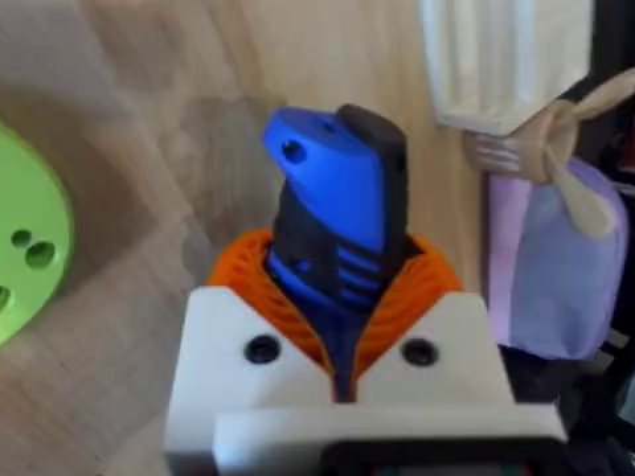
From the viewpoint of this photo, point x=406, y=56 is 0.281 m away.
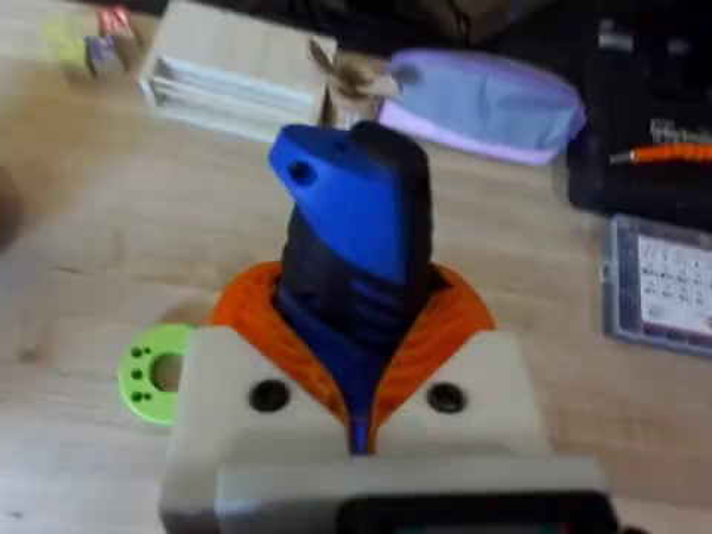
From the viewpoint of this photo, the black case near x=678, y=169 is 0.631 m away.
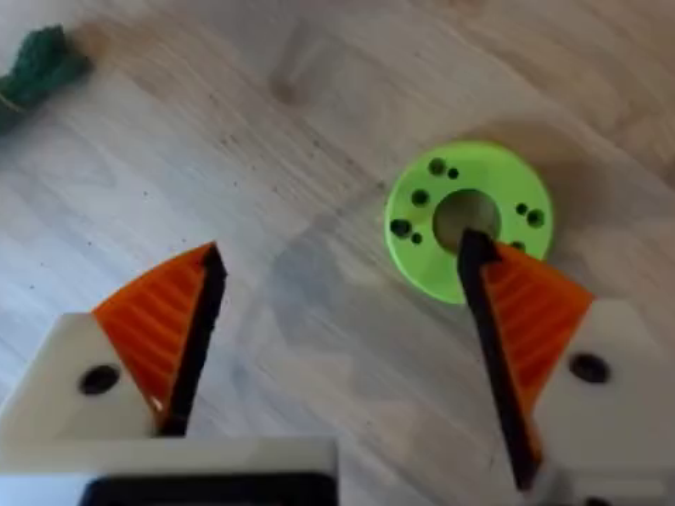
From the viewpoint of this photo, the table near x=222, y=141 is 0.315 m away.
